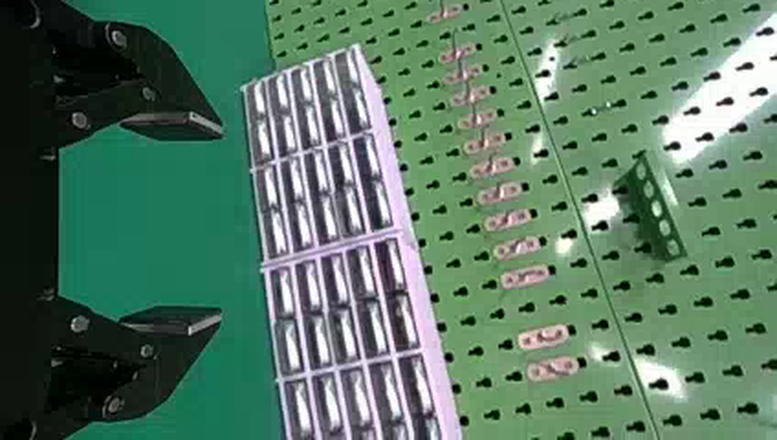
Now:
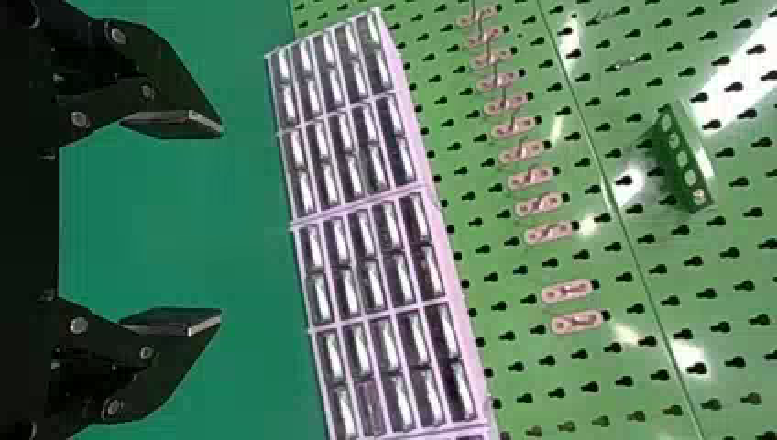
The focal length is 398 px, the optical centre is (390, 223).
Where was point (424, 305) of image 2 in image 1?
[398, 356]
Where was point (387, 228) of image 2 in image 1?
[361, 274]
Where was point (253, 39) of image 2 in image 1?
[229, 71]
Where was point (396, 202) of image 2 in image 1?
[371, 247]
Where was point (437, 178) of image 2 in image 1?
[415, 217]
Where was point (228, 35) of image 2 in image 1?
[200, 70]
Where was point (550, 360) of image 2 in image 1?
[527, 408]
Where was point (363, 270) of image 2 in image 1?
[336, 317]
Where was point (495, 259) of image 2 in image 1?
[473, 302]
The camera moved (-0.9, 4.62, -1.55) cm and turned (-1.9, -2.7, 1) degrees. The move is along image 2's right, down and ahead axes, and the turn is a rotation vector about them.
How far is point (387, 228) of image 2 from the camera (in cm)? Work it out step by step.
Match in image 1: (361, 274)
Lens distortion: small
With the camera's turn undone = (361, 274) rotated by (1.9, 2.7, -1) degrees = (381, 261)
Disparity in y = 261 − 228 = 33 px
Pixels from centre = 261 − 223 = 38 px
Depth = (focal length × move down − pixels from centre × move ahead) ÷ disparity = (398 × 4.62 − 38 × (-1.55)) ÷ 33 = (1838.76 − (-58.9)) ÷ 33 = 1897.66 ÷ 33 = 57.5 cm
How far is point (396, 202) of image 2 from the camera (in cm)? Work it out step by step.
Match in image 1: (371, 247)
Lens distortion: small
With the camera's turn undone = (371, 247) rotated by (1.9, 2.7, -1) degrees = (390, 234)
Disparity in y = 234 − 202 = 32 px
Pixels from centre = 234 − 223 = 11 px
Depth = (focal length × move down − pixels from centre × move ahead) ÷ disparity = (398 × 4.62 − 11 × (-1.55)) ÷ 32 = (1838.76 − (-17.05)) ÷ 32 = 1855.81 ÷ 32 = 58.0 cm
